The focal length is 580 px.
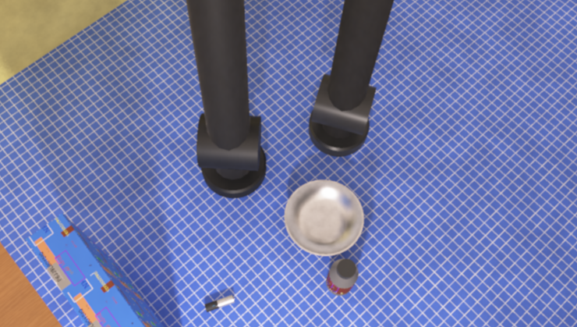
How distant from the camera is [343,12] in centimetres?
82.0

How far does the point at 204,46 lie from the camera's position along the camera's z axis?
732 millimetres

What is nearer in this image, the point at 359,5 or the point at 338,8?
the point at 359,5

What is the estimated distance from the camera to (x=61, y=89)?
3.774ft

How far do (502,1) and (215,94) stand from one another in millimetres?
763

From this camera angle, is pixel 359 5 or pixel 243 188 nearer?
pixel 359 5

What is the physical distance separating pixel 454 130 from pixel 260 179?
1.296 feet

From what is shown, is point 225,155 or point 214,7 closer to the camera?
point 214,7

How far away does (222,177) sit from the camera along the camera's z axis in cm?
104.8

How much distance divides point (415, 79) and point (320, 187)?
316 mm

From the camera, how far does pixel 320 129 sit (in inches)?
42.92

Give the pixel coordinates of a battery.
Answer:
(219,303)

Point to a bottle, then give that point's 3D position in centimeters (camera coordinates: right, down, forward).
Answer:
(341, 277), at (8.4, 17.9, 91.3)

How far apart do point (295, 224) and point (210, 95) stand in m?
0.325

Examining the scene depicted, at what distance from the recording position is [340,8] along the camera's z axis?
1244mm

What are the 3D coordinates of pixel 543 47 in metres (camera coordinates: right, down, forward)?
(0.530, -0.242, 1.217)

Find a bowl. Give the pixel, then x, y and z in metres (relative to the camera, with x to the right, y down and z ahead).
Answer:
[323, 218], at (0.065, 0.099, 1.055)

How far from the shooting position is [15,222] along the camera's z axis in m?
1.041

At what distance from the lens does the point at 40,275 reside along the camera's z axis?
1.005m

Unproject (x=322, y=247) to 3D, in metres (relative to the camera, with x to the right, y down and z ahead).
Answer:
(0.060, 0.149, 1.026)
